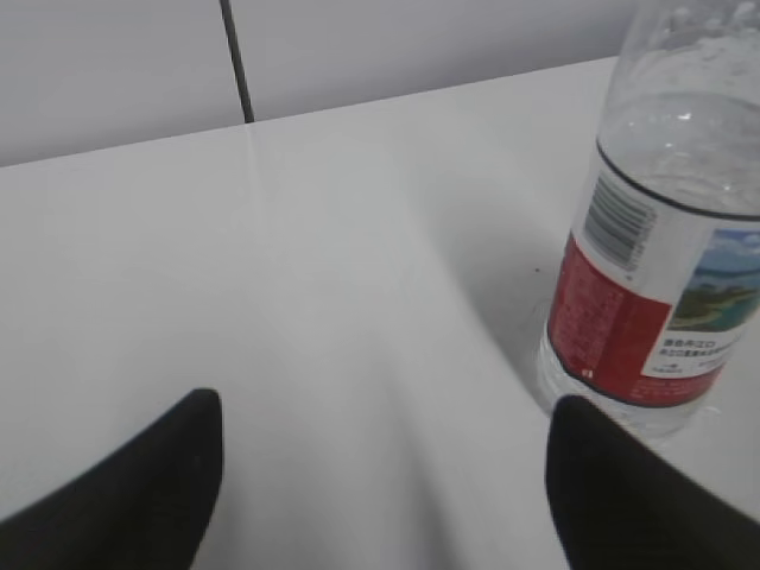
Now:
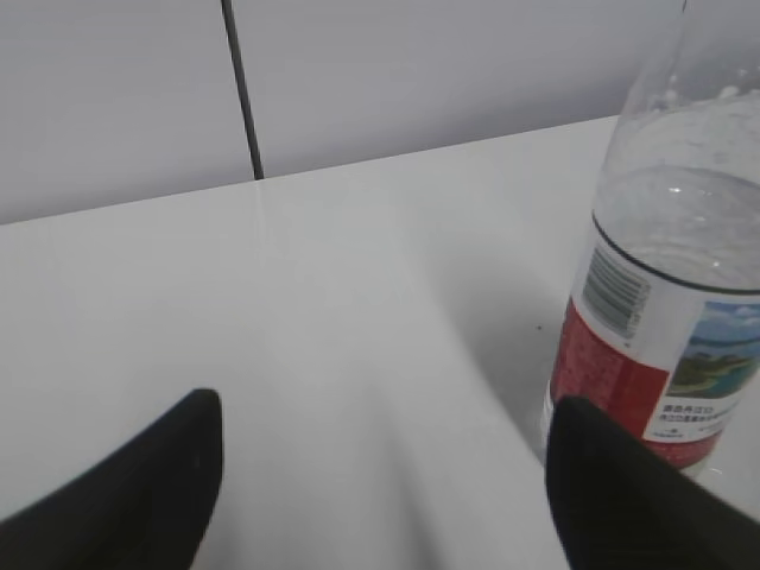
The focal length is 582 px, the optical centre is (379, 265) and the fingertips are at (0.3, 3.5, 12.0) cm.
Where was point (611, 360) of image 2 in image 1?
[612, 294]
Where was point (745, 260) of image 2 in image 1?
[755, 184]
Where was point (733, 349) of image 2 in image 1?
[739, 280]
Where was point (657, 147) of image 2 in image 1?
[666, 71]
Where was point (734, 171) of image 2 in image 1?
[747, 94]
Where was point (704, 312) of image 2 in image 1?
[712, 241]
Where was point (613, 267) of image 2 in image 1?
[617, 196]
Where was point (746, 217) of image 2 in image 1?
[756, 141]
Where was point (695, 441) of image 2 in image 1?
[694, 376]
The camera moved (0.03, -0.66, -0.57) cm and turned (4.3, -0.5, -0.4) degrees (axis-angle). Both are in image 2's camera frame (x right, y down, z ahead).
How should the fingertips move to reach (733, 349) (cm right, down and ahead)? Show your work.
In image 1: (739, 280)
Lens distortion: small
Corrected for the turn = (739, 280) rotated by (-4.3, 0.5, 0.4) degrees = (748, 327)
Parallax in y = 327 - 349 = -22 px
Pixels from centre = 327 - 265 = 62 px
Depth = (focal length * move down - pixels from centre * move ahead) / parallax = (582 * (-0.66) - 62 * (-0.57)) / (-22) = (-384.12 - (-35.34)) / (-22) = -348.78 / (-22) = 15.9 cm
Right of the camera ≈ 9.5 cm
Down from the camera ≈ 2.3 cm
From the fingertips = (right, down, depth) - fingertips = (9.5, 2.3, 15.9) - (0.3, 3.5, 12.0) = (9.2, -1.2, 3.9) cm
Between the fingers? no
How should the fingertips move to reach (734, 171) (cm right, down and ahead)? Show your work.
In image 1: (747, 94)
Lens distortion: small
Corrected for the turn = (747, 94) rotated by (-4.3, 0.5, 0.4) degrees = (748, 142)
Parallax in y = 142 - 171 = -29 px
Pixels from centre = 142 - 265 = -123 px
Depth = (focal length * move down - pixels from centre * move ahead) / parallax = (582 * (-0.66) - (-123) * (-0.57)) / (-29) = (-384.12 - 70.11) / (-29) = -454.23 / (-29) = 15.7 cm
Right of the camera ≈ 9.4 cm
Down from the camera ≈ -2.5 cm
From the fingertips = (right, down, depth) - fingertips = (9.4, -2.5, 15.7) - (0.3, 3.5, 12.0) = (9.1, -6.0, 3.7) cm
Between the fingers? no
